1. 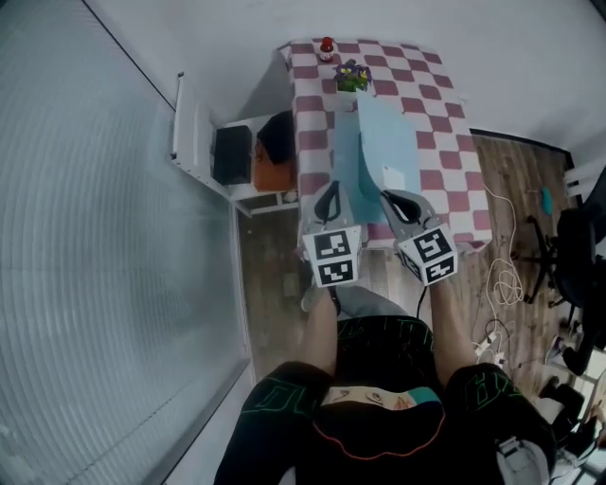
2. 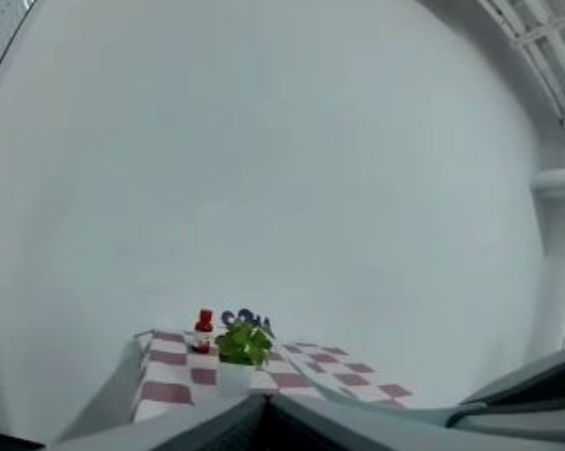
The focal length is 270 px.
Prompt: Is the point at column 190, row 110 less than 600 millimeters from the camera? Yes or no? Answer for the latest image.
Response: no

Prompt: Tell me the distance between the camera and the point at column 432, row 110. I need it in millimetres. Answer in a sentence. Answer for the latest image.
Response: Measured from the camera, the point at column 432, row 110 is 1202 millimeters away.

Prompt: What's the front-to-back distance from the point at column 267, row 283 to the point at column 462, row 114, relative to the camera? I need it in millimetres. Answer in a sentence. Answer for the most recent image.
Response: Relative to the point at column 267, row 283, the point at column 462, row 114 is further back by 516 millimeters.

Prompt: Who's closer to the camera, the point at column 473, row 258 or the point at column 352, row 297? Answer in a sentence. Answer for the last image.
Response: Between the point at column 473, row 258 and the point at column 352, row 297, the lens is nearest to the point at column 352, row 297.

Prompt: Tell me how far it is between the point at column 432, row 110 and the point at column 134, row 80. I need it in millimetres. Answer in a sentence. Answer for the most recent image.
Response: The direct distance between the point at column 432, row 110 and the point at column 134, row 80 works out to 1253 millimeters.

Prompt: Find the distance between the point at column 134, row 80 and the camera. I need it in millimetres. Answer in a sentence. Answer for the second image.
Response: The distance between the lens and the point at column 134, row 80 is 693 millimeters.

